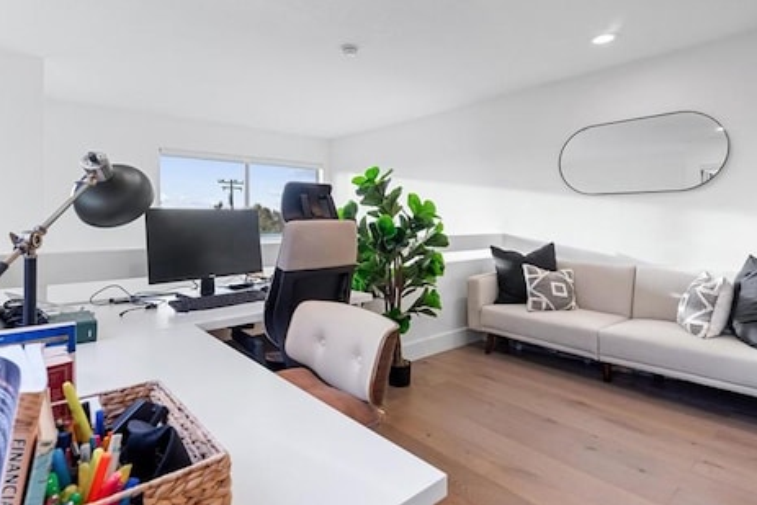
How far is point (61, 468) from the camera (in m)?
0.421
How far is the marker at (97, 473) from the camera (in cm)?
42.7
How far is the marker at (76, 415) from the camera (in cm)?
51.5
